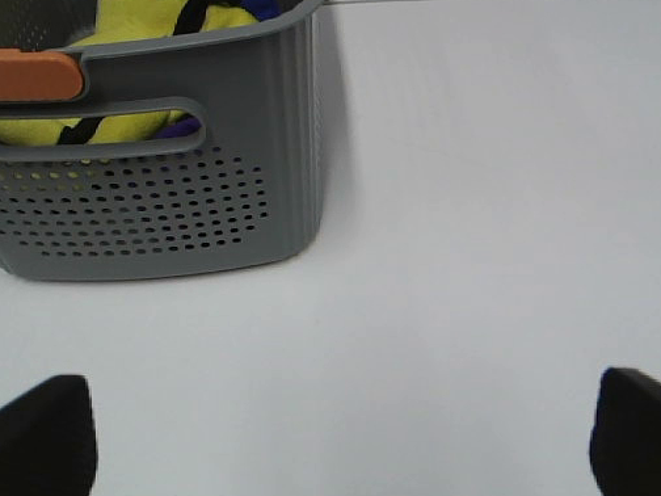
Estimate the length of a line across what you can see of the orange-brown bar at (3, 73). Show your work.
True span ≈ 2.3 cm
Endpoints: (3, 101), (4, 48)
Apparent span = √((4 - 3)² + (101 - 48)²) = 53 px
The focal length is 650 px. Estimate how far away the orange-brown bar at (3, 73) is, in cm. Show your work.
Depth = focal length × true span / apparent span = 650 × 2.3 / 53 = 28.2 cm
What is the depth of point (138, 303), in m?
0.42
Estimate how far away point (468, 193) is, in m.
0.48
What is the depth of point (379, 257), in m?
0.44
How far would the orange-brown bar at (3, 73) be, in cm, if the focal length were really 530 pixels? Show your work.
Depth = focal length × true span / apparent span = 530 × 2.3 / 53 = 23.0 cm
